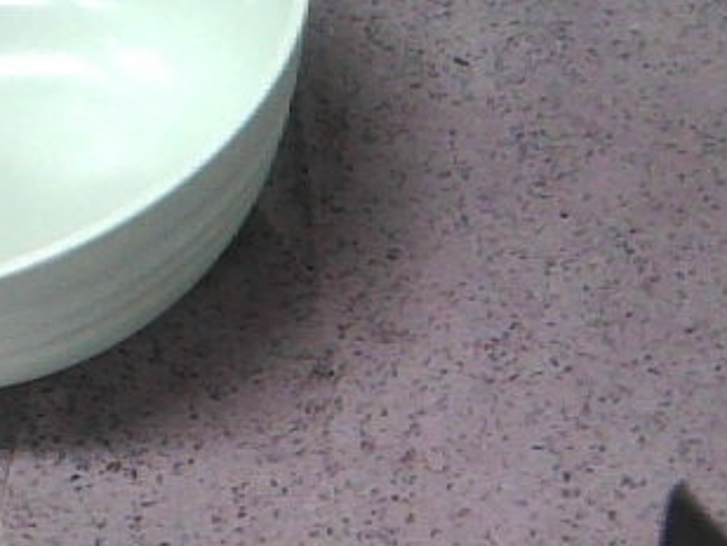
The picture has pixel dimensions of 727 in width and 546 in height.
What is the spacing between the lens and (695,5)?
41.2cm

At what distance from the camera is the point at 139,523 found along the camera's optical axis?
29.7 centimetres

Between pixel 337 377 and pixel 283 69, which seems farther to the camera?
pixel 337 377

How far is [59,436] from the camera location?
31.1 cm

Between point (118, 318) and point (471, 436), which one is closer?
point (118, 318)

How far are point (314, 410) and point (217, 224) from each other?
6.6 cm

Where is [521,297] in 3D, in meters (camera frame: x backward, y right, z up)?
(-0.339, 0.045, -0.007)

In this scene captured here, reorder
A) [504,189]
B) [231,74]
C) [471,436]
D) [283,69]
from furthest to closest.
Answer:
[504,189], [231,74], [471,436], [283,69]

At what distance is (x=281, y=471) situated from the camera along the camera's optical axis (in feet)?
1.002

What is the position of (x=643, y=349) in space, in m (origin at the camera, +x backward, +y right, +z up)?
(-0.327, 0.077, -0.021)

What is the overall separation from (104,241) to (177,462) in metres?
0.093

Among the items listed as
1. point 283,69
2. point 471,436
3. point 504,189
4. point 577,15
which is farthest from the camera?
point 577,15

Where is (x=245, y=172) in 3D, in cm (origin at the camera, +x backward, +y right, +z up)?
(-27.3, -2.8, 2.4)

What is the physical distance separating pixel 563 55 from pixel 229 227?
0.160 meters

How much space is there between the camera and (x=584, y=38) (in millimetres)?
403

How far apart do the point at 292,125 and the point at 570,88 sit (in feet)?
0.302

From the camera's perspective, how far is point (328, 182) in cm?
36.6

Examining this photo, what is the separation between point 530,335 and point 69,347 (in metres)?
0.132

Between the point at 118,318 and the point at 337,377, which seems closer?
the point at 118,318

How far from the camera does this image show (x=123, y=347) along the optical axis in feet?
1.078

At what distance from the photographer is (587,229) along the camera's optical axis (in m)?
0.353

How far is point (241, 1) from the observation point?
33.3 cm

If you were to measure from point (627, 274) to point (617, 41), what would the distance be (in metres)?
0.099
